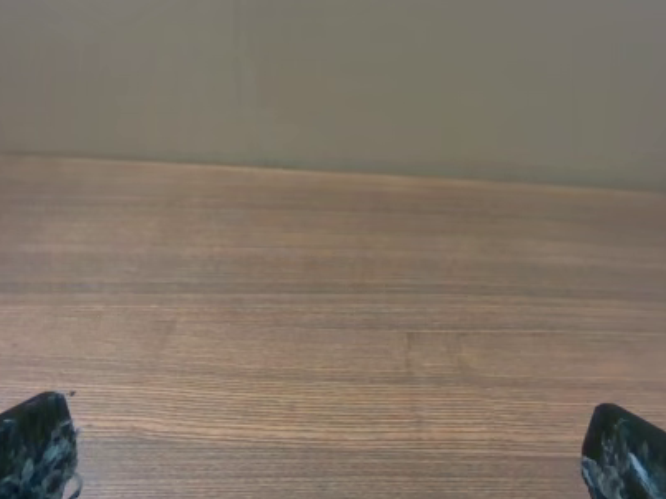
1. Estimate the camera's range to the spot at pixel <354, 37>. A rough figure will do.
Approximately 0.55 m.
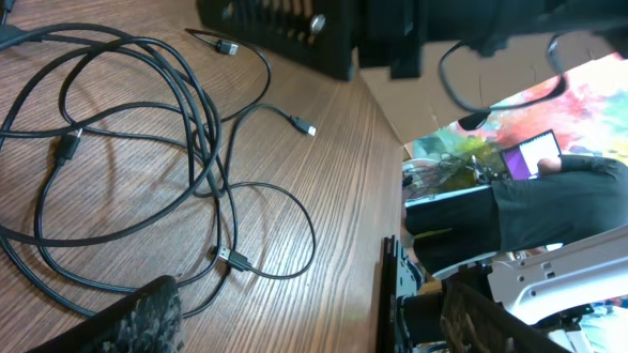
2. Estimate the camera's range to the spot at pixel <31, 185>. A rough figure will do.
Approximately 0.20 m.
